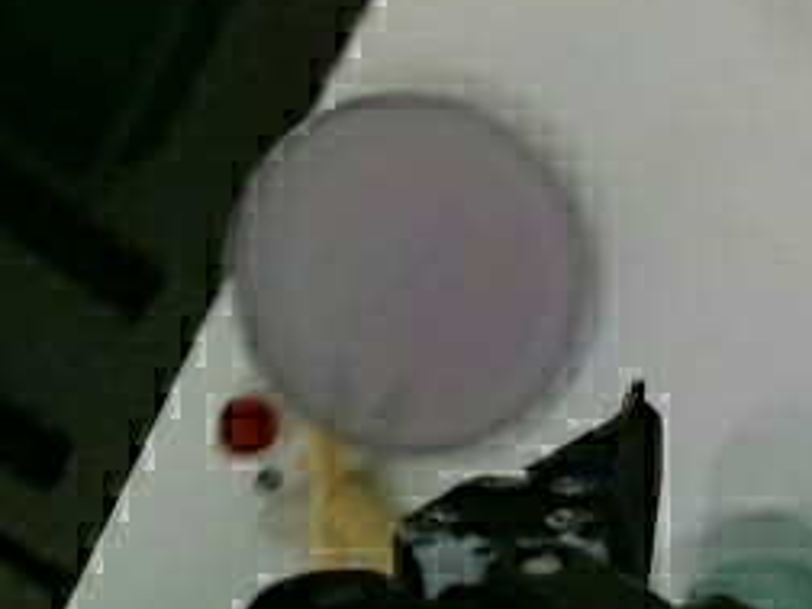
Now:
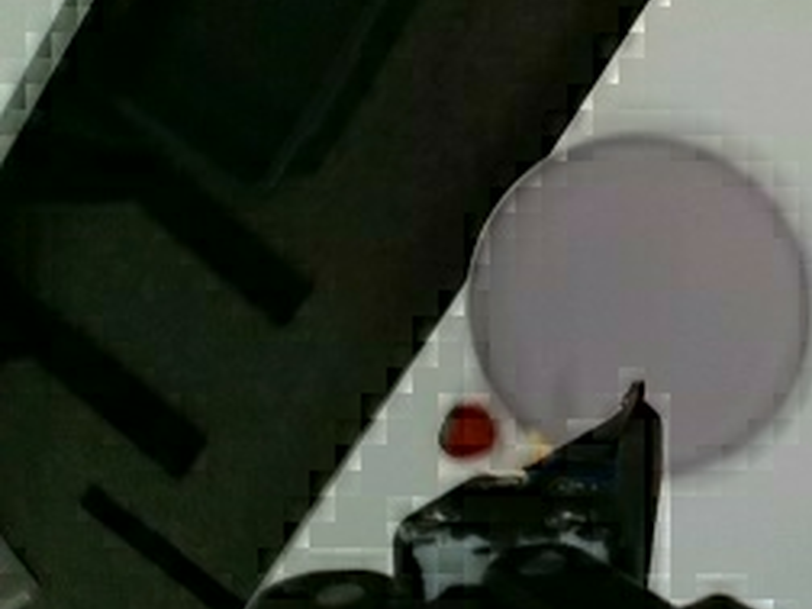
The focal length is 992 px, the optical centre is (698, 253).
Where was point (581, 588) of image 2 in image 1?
on the gripper
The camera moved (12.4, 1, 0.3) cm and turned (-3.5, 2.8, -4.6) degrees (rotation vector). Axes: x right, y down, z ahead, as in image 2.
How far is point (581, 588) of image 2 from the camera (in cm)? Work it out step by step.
Match in image 1: it moves with the camera, so can't triangulate
Depth ≈ 9.7 cm
